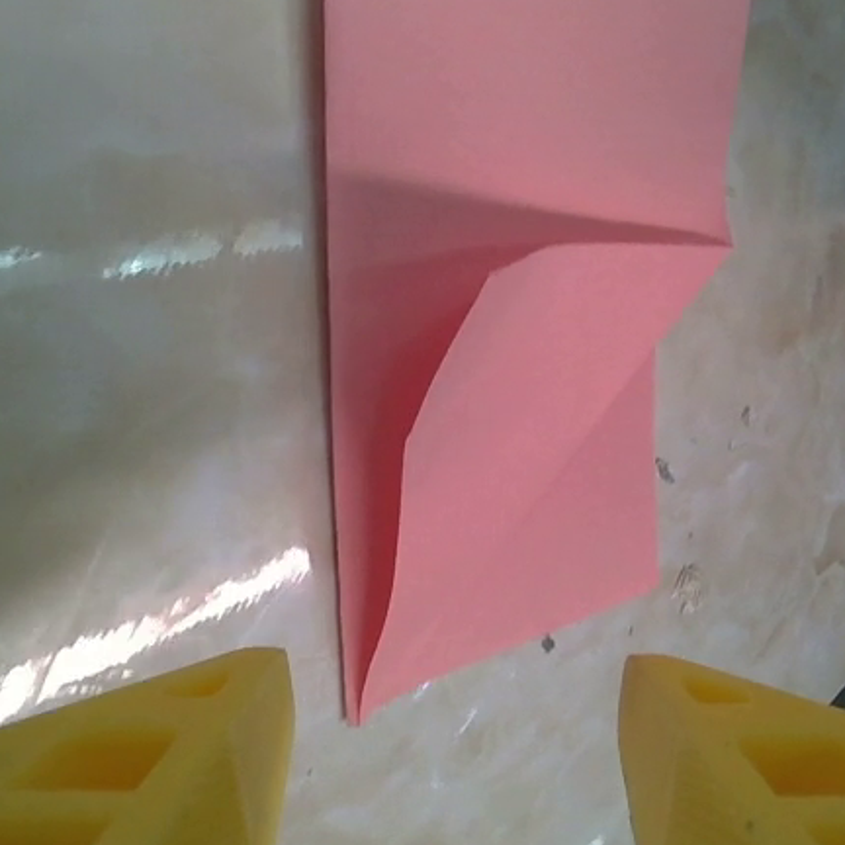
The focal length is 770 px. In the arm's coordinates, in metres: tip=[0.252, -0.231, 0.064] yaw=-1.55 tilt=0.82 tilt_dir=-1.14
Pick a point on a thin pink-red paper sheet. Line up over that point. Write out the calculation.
Thin pink-red paper sheet: at (531, 87)
Spot straight below the gripper: (244, 574)
Gap right in the picture ≈ 0.067 m
Gap up in the picture ≈ 0.089 m
Picture right, in the arm's axes = (cos(yaw), sin(yaw)) = (cos(-1.55), sin(-1.55)) = (0.021, -1.000)
Picture up, in the arm's axes = (-sin(yaw), cos(yaw)) = (1.000, 0.021)
Move = gap right × picture right + gap up × picture up = 0.067 × (0.021, -1.000) + 0.089 × (1.000, 0.021) = (0.090, -0.065) m
New position = tip + move = (0.252, -0.231) + (0.090, -0.065) = (0.342, -0.296) m
Distance to move = √(0.090² + (-0.065)²) = 0.111 m
Already lined up (within 0.02 m)? 0.111 ≥ 0.02, so no
